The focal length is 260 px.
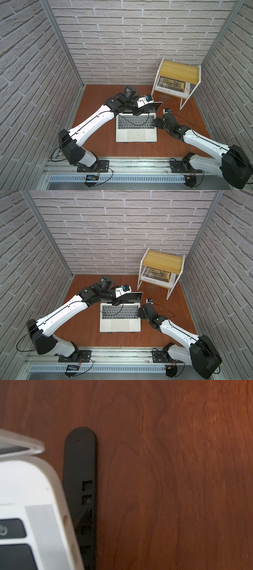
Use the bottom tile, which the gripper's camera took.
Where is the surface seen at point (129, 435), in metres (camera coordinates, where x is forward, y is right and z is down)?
(0.221, 0.004, -0.032)

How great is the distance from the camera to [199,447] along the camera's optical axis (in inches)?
7.64

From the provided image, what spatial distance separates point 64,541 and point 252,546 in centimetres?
12.1

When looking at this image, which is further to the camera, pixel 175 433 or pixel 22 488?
pixel 175 433

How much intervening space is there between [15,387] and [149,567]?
222 millimetres

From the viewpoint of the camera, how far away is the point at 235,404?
191mm

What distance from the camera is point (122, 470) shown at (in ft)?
0.705

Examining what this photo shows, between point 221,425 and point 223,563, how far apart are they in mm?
94

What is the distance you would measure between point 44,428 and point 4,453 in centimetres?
15.6

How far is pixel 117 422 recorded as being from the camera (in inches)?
9.03

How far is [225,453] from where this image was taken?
18.4cm

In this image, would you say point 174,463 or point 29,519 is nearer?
point 29,519

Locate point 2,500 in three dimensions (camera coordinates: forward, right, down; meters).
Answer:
(0.112, -0.048, 0.009)

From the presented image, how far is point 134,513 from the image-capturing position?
0.202 meters

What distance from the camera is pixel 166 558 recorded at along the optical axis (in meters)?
0.184

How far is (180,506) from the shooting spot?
0.189 meters

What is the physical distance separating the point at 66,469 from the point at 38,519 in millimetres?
124

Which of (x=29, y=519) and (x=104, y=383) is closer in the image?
(x=29, y=519)

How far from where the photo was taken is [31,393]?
27.9cm

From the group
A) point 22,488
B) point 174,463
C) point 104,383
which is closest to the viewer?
point 22,488

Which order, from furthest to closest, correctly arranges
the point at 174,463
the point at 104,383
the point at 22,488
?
the point at 104,383 → the point at 174,463 → the point at 22,488

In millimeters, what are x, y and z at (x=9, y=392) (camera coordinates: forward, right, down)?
(293, -120, -82)

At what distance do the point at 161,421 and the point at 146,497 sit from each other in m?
0.060
